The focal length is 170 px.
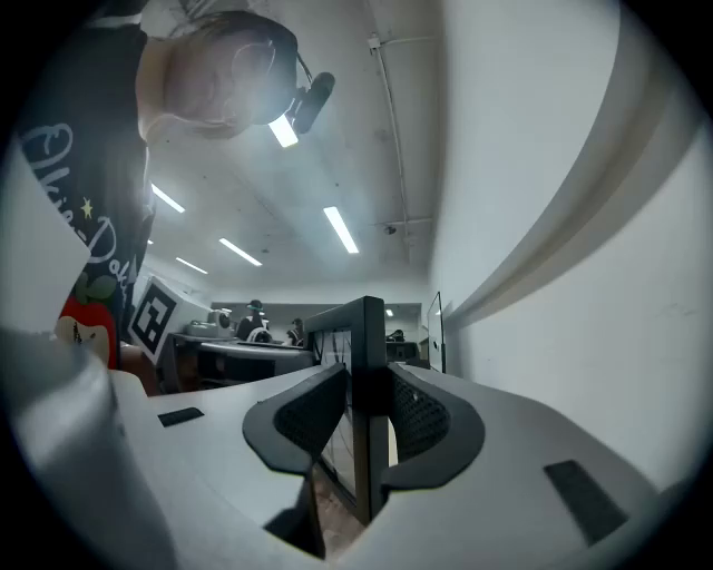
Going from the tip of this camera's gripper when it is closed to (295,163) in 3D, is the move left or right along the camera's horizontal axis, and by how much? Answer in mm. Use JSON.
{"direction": "left", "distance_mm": 938}

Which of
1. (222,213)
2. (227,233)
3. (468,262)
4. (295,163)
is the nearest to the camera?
(468,262)

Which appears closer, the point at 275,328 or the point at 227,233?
the point at 227,233

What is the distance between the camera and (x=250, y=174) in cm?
226.0

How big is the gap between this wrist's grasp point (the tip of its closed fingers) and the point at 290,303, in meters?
5.134

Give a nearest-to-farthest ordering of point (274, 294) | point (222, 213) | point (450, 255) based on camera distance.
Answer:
1. point (450, 255)
2. point (222, 213)
3. point (274, 294)

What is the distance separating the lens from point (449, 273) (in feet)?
5.943

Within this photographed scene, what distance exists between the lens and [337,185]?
7.963 feet

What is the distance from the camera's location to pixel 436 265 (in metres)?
2.695

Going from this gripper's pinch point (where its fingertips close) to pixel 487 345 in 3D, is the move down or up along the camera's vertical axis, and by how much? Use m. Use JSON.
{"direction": "down", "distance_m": 0.445}

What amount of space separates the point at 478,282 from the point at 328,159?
238.8cm

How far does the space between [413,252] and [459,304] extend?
226.7cm

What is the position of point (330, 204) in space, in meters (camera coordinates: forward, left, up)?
(2.780, 0.507, 1.397)

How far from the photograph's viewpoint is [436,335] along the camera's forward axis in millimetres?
1901

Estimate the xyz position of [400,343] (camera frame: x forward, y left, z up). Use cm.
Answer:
(129.9, -33.6, -48.9)

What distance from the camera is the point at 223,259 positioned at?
16.474 ft

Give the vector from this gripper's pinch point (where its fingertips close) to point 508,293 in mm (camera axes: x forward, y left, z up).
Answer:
(718, -918, -8)

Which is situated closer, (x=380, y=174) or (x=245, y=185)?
(x=380, y=174)

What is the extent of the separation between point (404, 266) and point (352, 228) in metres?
1.680

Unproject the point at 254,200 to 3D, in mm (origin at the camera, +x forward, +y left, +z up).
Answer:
(2789, 2046, 1616)

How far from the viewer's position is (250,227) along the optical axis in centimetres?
350.4

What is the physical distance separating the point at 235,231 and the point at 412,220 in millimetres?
4188

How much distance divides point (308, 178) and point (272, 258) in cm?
308.2

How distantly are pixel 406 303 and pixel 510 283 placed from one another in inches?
124.40

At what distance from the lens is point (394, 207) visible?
2.688 m

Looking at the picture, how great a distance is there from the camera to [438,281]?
8.274 feet
